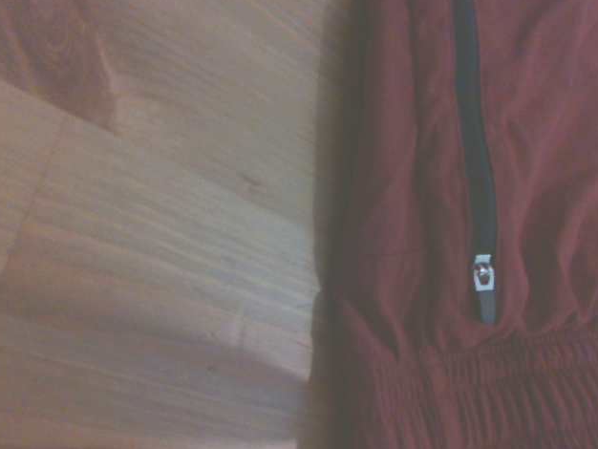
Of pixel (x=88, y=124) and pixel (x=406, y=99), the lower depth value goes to pixel (x=88, y=124).
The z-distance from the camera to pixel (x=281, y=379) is 16.7 cm.
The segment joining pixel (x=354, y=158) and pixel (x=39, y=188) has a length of 9.5 cm.
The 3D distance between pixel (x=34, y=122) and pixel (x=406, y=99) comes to 10.6 cm.
